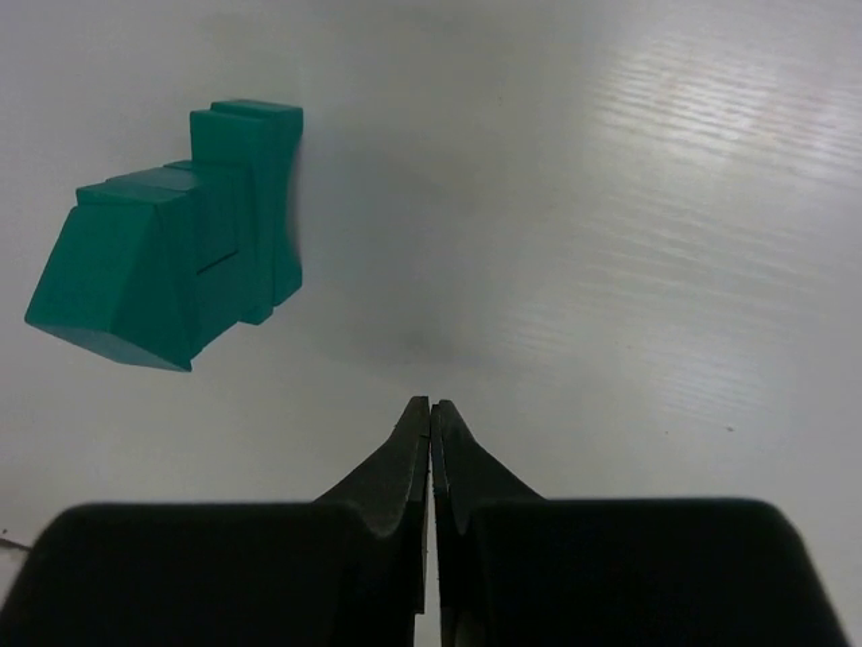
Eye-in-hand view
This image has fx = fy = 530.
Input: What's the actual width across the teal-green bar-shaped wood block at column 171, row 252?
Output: 5.4 centimeters
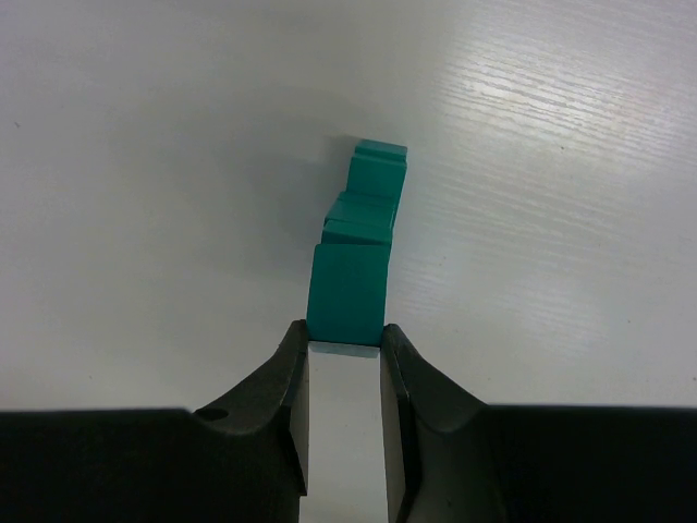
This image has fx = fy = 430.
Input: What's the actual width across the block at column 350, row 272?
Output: 2.6 centimeters
